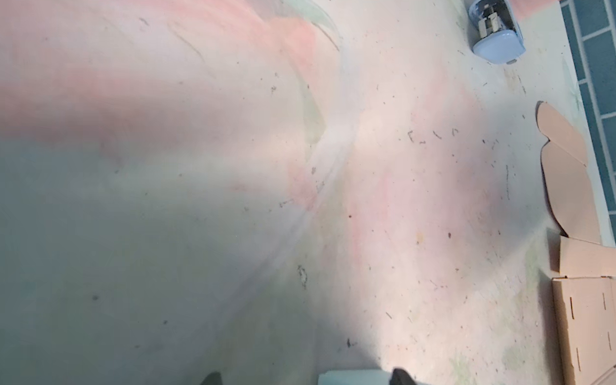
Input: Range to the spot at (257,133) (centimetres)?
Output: That's 12.7 centimetres.
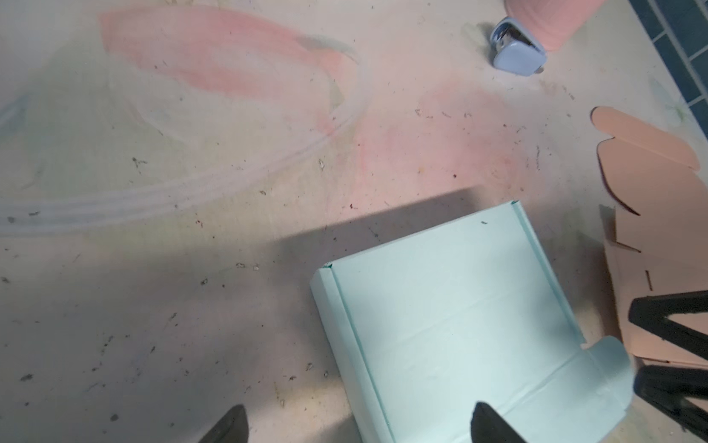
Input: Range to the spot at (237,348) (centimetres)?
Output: That's 15.8 centimetres.
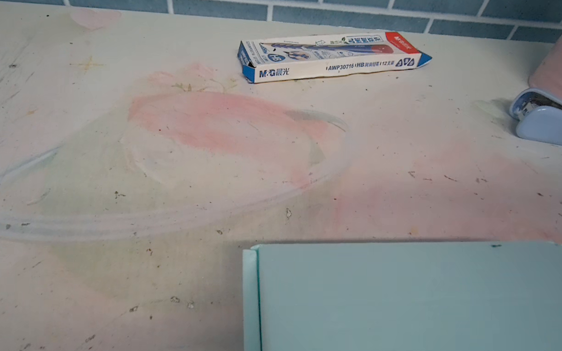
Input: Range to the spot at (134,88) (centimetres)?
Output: That's 28.7 centimetres.
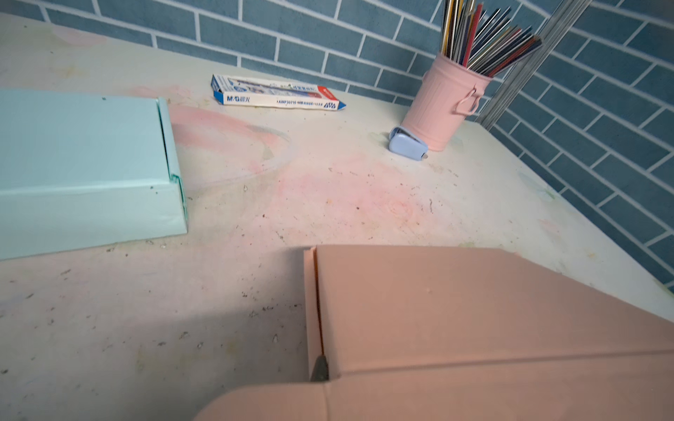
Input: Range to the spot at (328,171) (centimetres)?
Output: That's 28.7 centimetres.
